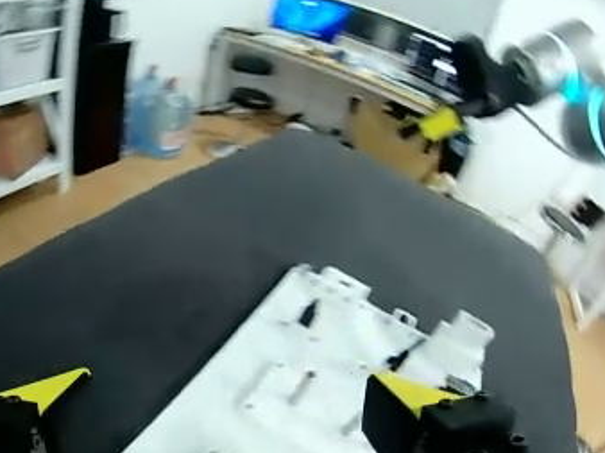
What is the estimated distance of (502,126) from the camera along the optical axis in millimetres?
2553

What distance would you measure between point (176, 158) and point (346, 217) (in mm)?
1661

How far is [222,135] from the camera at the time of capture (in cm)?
242.0

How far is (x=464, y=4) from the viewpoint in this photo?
2.431 metres

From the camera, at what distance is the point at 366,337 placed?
0.374 m

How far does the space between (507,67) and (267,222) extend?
0.389 metres

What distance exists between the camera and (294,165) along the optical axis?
2.291 ft

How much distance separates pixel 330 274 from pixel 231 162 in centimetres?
31.5

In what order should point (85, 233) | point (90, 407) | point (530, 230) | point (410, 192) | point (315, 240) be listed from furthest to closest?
point (530, 230) → point (410, 192) → point (315, 240) → point (85, 233) → point (90, 407)

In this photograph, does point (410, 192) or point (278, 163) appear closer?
point (278, 163)

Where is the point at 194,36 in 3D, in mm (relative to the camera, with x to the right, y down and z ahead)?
(-688, -1318, 2286)

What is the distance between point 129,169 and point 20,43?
0.925 metres

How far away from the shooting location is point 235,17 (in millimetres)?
2502

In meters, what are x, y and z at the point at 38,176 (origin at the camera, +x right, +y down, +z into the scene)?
(-1.126, -0.232, 1.333)

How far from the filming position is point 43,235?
1230 millimetres

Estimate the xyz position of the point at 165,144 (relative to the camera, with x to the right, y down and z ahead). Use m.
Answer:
(-0.734, -0.458, 1.929)

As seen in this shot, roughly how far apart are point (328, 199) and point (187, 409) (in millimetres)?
437

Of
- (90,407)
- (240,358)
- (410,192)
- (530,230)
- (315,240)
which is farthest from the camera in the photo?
(530,230)

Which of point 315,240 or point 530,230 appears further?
point 530,230

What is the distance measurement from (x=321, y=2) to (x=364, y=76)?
88.6cm

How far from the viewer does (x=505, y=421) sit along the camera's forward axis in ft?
0.239

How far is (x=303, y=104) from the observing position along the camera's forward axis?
120.51 inches

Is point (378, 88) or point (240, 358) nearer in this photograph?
point (240, 358)
